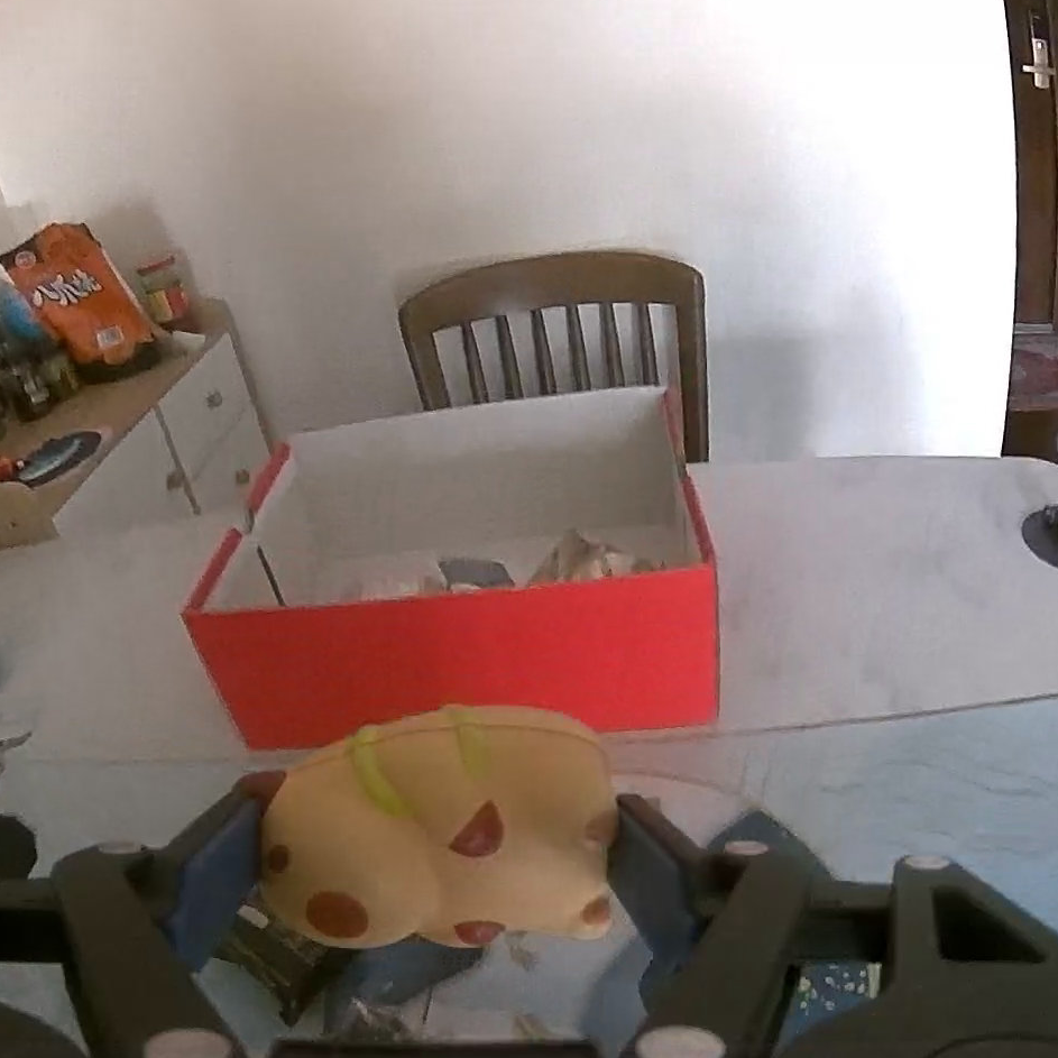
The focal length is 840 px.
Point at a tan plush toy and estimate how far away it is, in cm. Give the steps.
Location: (465, 828)
Opposite edges: (263, 829), (615, 825)
Apparent size = sqrt((615 - 263)^2 + (829 - 825)^2) = 352 px
True size: about 5.5 cm
Depth = focal length * true size / apparent size = 840 * 5.5 / 352 = 13.1 cm
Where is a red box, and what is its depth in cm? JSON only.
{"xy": [352, 509], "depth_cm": 60.7}
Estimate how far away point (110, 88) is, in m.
1.020
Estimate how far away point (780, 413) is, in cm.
123.6
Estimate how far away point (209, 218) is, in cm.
115.4
